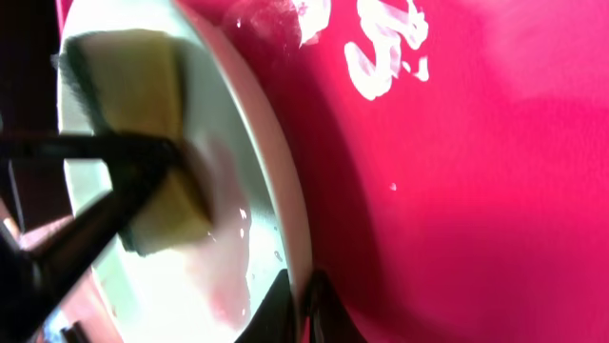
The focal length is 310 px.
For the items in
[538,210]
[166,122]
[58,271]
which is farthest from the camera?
[166,122]

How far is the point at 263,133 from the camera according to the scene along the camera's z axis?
8.8 cm

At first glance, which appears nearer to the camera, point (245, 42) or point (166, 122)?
point (245, 42)

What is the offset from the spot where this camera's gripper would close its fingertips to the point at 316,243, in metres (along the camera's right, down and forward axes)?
(0.005, -0.012, 0.001)

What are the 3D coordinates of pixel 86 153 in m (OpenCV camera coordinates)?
(-0.071, -0.005, 0.101)

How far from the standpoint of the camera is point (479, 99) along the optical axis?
6.3 cm

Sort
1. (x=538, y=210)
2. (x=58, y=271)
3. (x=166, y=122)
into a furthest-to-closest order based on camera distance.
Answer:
(x=166, y=122)
(x=58, y=271)
(x=538, y=210)

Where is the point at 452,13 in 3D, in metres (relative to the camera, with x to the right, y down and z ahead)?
(0.031, -0.032, 0.063)

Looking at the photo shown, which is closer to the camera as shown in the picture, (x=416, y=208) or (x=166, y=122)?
(x=416, y=208)

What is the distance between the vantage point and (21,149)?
86 mm

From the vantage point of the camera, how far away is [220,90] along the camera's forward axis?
108 mm

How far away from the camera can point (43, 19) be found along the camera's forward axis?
195 millimetres

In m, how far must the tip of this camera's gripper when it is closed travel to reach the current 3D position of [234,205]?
0.040

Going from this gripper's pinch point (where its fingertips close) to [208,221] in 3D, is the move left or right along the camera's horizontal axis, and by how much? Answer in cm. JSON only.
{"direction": "left", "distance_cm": 3.9}

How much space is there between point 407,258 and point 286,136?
49mm

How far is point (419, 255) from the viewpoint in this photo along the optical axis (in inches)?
3.03

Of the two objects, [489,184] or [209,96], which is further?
[209,96]

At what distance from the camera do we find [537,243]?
6.1 centimetres

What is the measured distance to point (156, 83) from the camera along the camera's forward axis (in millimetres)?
116

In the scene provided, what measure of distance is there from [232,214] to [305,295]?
0.048m

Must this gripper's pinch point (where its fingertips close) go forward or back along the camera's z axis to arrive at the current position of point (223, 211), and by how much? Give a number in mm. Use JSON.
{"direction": "forward", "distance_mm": 29}

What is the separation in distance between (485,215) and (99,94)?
0.409 ft

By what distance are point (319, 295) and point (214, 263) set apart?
0.249ft

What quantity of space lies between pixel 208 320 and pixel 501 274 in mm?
132

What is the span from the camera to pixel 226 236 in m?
0.125

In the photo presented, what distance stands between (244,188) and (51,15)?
0.640 ft

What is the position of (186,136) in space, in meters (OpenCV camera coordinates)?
(-0.048, -0.014, 0.127)
